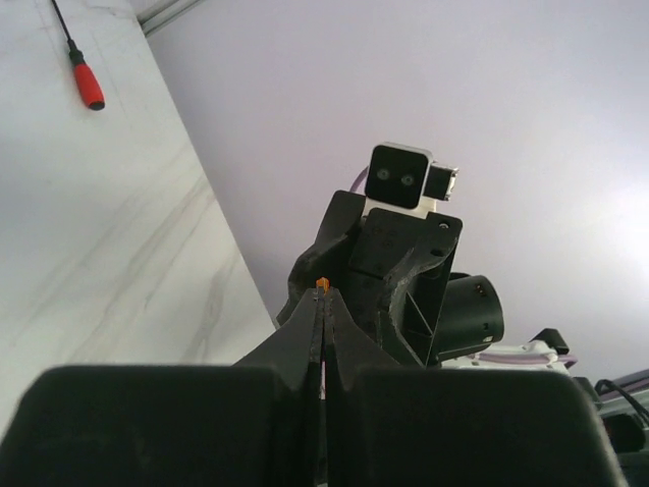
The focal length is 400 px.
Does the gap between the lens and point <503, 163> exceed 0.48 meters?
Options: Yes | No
Yes
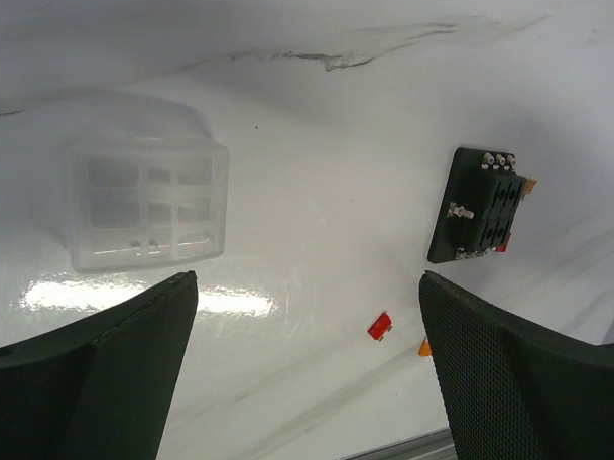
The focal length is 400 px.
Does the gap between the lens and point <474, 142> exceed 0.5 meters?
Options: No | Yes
No
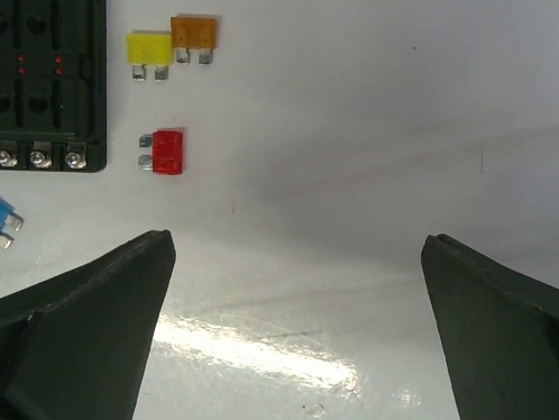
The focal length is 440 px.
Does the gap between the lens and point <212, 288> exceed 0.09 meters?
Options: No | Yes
Yes
